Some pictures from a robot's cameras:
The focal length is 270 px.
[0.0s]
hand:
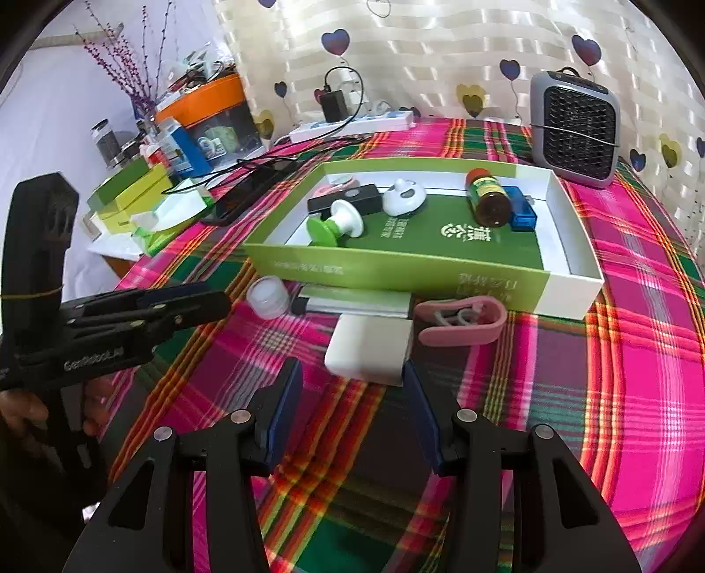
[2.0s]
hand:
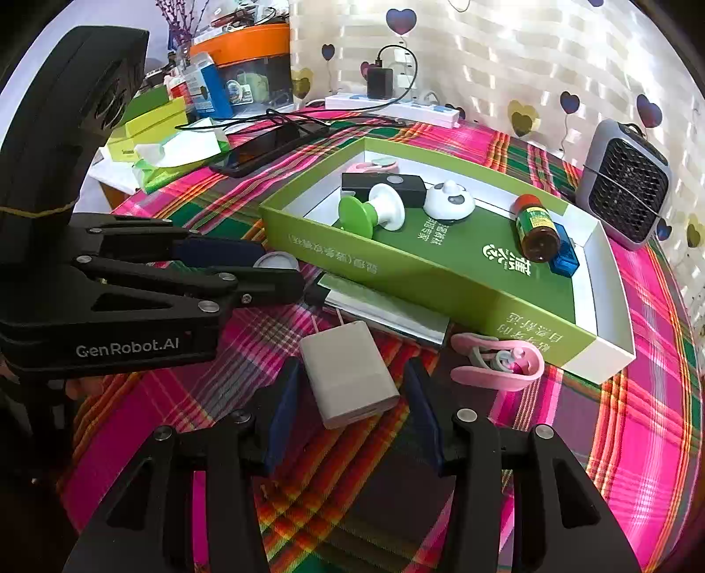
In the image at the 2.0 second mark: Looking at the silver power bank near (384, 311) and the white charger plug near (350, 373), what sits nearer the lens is the white charger plug.
